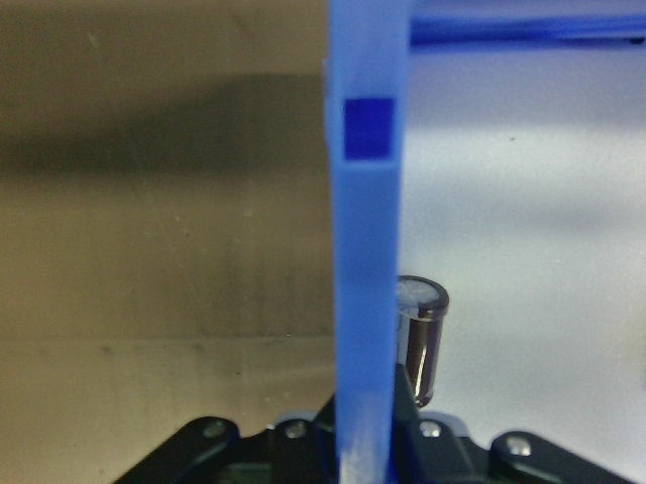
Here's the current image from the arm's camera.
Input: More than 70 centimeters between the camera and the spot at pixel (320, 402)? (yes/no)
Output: no
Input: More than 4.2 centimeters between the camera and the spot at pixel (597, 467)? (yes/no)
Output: yes
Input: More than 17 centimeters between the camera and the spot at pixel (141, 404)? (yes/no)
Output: yes
